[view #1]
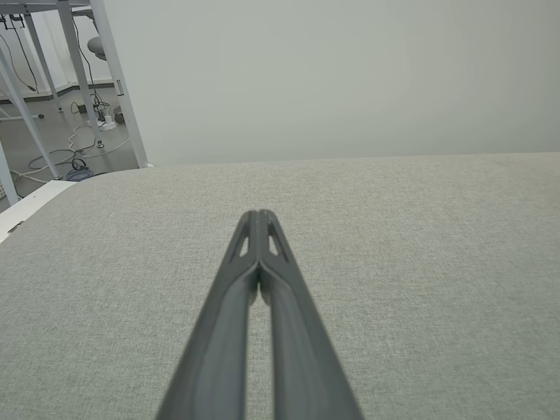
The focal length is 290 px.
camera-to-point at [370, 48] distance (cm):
57.6
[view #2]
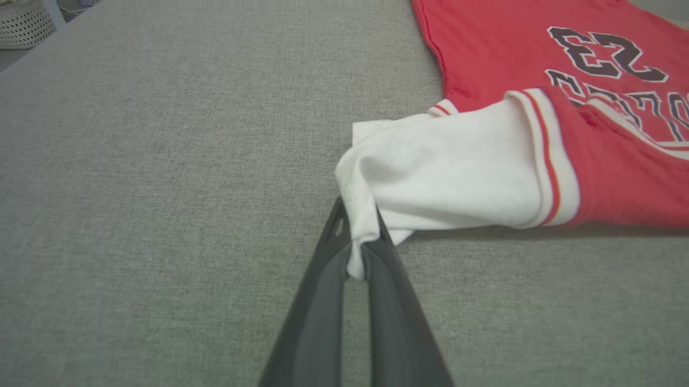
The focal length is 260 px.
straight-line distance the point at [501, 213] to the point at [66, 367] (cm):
19.2
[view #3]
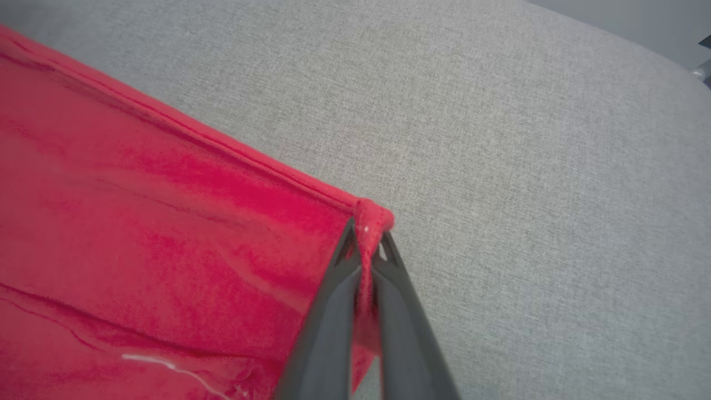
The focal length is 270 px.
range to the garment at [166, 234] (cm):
14.0
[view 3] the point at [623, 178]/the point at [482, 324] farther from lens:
point at [623, 178]
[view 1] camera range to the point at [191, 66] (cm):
58.0
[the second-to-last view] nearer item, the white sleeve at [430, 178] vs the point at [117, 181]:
white sleeve at [430, 178]
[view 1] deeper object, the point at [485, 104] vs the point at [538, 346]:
point at [485, 104]
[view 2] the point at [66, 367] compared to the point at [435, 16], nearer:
point at [66, 367]
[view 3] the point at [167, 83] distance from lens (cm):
17.0
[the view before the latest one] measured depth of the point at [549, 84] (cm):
18.8
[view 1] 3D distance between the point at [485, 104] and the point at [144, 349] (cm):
79.0
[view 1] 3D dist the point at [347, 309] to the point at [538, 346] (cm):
13.0
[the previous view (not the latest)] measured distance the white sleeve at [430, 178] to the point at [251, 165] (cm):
9.5
